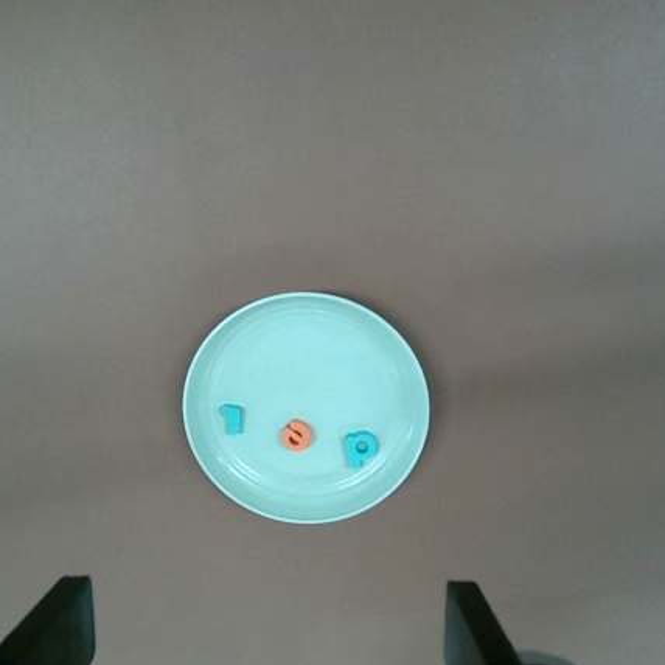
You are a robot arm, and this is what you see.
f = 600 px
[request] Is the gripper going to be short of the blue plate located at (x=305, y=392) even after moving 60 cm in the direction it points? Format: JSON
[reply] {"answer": false}
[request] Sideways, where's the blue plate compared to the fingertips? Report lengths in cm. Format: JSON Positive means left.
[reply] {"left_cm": -0.6}
